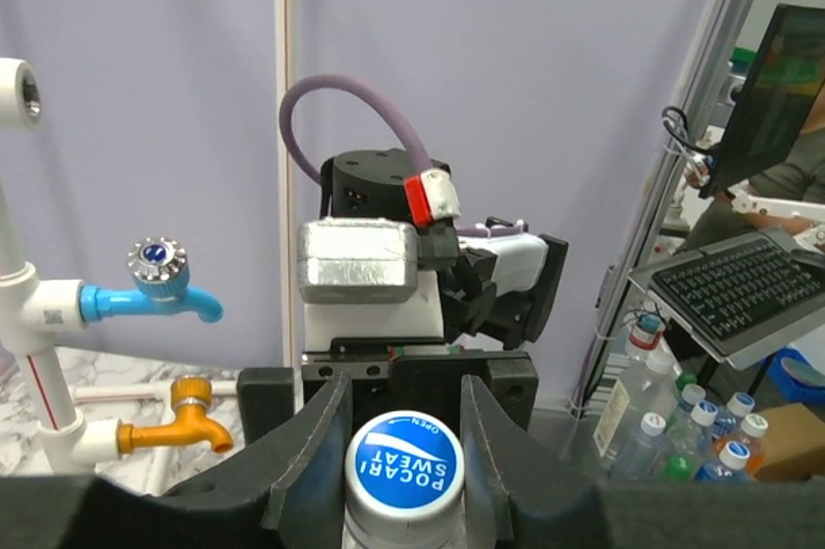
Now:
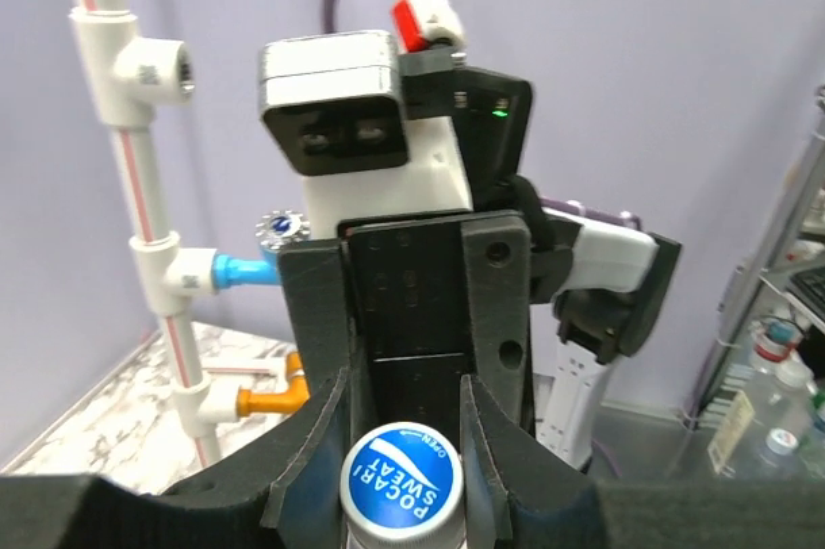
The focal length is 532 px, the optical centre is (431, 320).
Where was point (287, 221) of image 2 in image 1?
[161, 249]
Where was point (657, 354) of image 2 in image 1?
[545, 351]
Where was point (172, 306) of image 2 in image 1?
[32, 343]
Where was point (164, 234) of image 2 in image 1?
[17, 267]
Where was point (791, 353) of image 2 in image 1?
[660, 340]
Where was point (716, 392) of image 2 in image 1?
[598, 382]
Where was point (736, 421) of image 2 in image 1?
[615, 408]
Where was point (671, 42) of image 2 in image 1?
[539, 61]
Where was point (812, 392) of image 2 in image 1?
[677, 374]
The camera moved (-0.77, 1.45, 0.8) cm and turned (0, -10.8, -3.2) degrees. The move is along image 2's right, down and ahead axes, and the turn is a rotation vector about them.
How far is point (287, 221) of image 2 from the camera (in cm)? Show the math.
Match in image 1: (161, 249)
Lens distortion: small
Corrected for the turn = (161, 249) rotated by (0, 10.8, 3.2) degrees = (281, 243)
Shift in y = 243 − 221 = 22 px
Pixels from centre = 243 − 320 = -77 px
Depth = (focal length × move down − pixels from centre × move ahead) ÷ shift = (532 × 1.45 − (-77) × 0.8) ÷ 22 = (771.4 − (-61.6)) ÷ 22 = 833 ÷ 22 = 37.9 cm
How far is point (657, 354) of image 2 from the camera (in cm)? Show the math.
Match in image 1: (545, 351)
Lens distortion: small
Corrected for the turn = (545, 351) rotated by (0, 10.8, 3.2) degrees = (654, 363)
Shift in y = 363 − 354 = 9 px, too small to triangulate
Depth by eye ≈ 92.9 cm
